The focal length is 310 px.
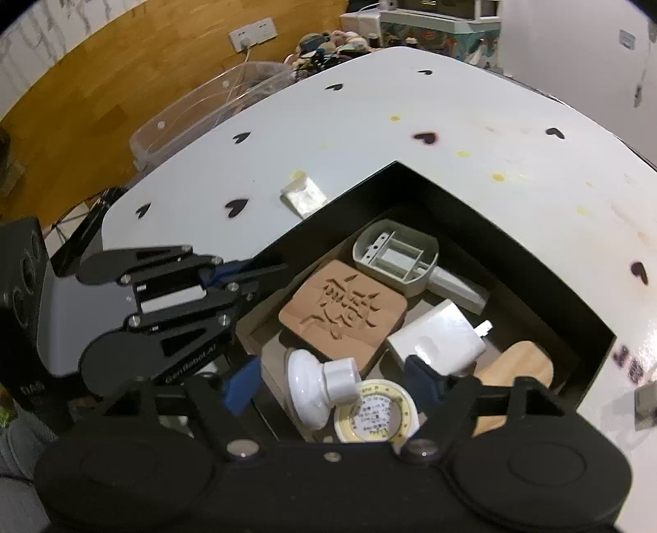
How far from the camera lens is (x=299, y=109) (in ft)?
1.378

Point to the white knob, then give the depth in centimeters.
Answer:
(314, 381), 16.5 centimeters

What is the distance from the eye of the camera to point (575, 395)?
0.121 metres

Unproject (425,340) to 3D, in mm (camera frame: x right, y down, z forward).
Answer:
(57, 35, 185)

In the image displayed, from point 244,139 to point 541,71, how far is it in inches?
41.98

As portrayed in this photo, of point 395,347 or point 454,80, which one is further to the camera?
point 454,80

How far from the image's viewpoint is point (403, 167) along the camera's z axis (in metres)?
0.208

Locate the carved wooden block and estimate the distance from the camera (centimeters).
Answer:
(345, 310), 21.4 centimeters

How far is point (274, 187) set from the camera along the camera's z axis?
1.085 ft

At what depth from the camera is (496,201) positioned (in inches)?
10.42

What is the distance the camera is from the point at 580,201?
9.61 inches

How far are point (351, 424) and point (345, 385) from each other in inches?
1.32

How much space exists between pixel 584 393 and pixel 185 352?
0.203 metres

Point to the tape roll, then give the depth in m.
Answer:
(376, 412), 0.178 m

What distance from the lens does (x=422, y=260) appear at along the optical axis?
226 millimetres

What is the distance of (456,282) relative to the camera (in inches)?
8.11

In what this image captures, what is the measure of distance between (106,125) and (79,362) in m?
1.031

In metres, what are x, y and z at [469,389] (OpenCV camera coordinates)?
(0.040, 0.032, 0.082)

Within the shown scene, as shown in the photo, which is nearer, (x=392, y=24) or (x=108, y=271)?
(x=108, y=271)

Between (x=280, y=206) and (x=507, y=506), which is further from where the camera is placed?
(x=280, y=206)
